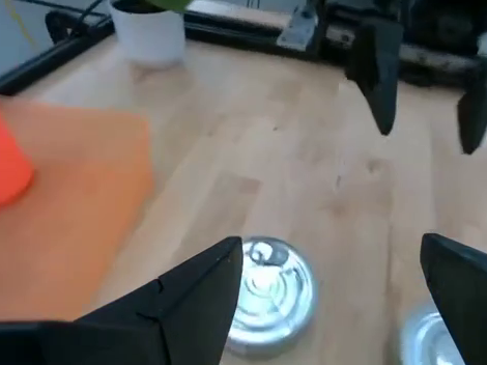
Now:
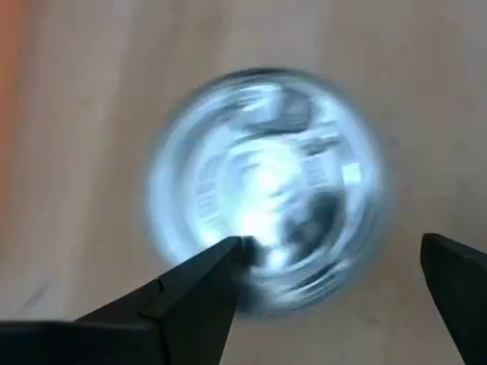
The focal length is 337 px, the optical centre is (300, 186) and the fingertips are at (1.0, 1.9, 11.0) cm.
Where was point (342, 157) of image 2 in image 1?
[296, 277]
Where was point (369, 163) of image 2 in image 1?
[310, 287]
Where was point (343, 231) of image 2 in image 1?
[297, 313]
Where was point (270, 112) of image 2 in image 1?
[267, 256]
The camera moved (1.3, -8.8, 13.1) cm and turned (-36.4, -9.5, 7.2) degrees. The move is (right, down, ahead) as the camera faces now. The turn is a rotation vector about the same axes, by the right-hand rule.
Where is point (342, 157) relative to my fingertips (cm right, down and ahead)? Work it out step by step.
In image 1: (296, 277)
Lens distortion: small
Corrected for the turn = (296, 277) rotated by (36.4, 9.5, -7.2) degrees = (353, 50)
Shift in y = 50 - 157 = -107 px
Pixels from centre = 50 - 186 = -136 px
Depth = (focal length × move down - pixels from centre × move ahead) / shift = (337 × (-8.8) - (-136) × 13.1) / (-107) = (-2965.6 - (-1781.6)) / (-107) = -1184 / (-107) = 11.1 cm
Right of the camera = (x - centre x) × depth / focal length = (342 - 300) × 11.1 / 337 = 1.4 cm
Down from the camera = (y - centre y) × depth / focal length = (157 - 186) × 11.1 / 337 = -1.0 cm
From the fingertips = (right, down, depth) - fingertips = (1.4, -1.0, 11.1) - (1.0, 1.9, 11.0) = (0.4, -2.9, 0.1) cm
Would closing now pinch that exact spot? no
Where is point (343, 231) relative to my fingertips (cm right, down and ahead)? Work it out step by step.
In image 1: (297, 313)
Lens distortion: small
Corrected for the turn = (297, 313) rotated by (36.4, 9.5, -7.2) degrees = (356, 87)
Shift in y = 87 - 231 = -144 px
Pixels from centre = 87 - 186 = -99 px
Depth = (focal length × move down - pixels from centre × move ahead) / shift = (337 × (-8.8) - (-99) × 13.1) / (-144) = (-2965.6 - (-1296.9)) / (-144) = -1668.7 / (-144) = 11.6 cm
Right of the camera = (x - centre x) × depth / focal length = (343 - 300) × 11.6 / 337 = 1.5 cm
Down from the camera = (y - centre y) × depth / focal length = (231 - 186) × 11.6 / 337 = 1.5 cm
From the fingertips = (right, down, depth) - fingertips = (1.5, 1.5, 11.6) - (1.0, 1.9, 11.0) = (0.5, -0.4, 0.6) cm
Would closing now pinch that exact spot? maybe
